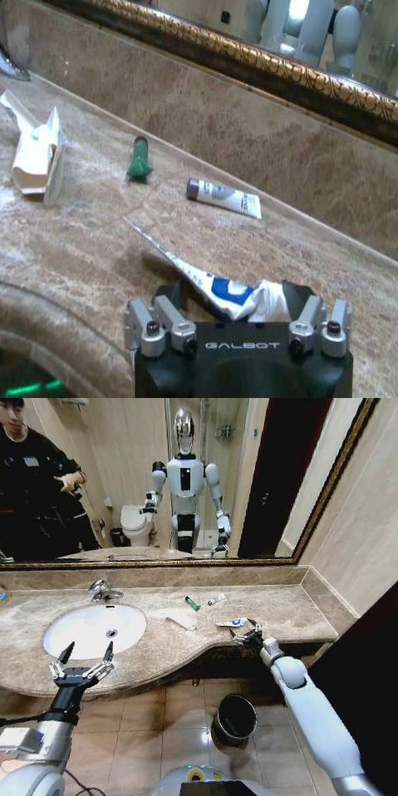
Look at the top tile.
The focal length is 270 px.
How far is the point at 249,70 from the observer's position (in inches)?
18.55

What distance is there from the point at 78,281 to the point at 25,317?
37 mm

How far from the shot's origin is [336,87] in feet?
1.334

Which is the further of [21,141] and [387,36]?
[387,36]

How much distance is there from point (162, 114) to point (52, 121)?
247 mm

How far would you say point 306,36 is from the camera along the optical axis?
116.3 cm

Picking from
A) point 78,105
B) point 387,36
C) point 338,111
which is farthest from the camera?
point 387,36

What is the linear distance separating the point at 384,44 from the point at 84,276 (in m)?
3.012

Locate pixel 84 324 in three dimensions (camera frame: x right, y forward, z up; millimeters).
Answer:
(-77, 186, -63)

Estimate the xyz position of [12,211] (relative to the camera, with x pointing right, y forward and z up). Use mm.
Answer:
(-169, 258, -9)

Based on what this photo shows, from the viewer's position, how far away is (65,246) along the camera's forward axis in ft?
0.785

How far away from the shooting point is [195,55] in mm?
510

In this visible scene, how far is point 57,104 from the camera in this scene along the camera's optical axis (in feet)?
1.847

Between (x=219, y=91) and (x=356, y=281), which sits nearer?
(x=356, y=281)

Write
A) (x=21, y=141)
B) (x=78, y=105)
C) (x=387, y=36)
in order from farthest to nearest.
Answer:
(x=387, y=36), (x=78, y=105), (x=21, y=141)

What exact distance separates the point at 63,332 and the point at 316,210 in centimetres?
40.8

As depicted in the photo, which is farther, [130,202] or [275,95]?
[275,95]

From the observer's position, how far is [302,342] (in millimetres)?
116

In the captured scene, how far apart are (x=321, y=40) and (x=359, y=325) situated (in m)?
1.179

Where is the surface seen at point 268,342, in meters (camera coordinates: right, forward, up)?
(0.032, 0.123, -0.050)

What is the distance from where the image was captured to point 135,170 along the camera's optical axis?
377mm

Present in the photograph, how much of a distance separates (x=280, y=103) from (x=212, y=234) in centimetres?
24.0

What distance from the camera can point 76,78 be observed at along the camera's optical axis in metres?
0.647
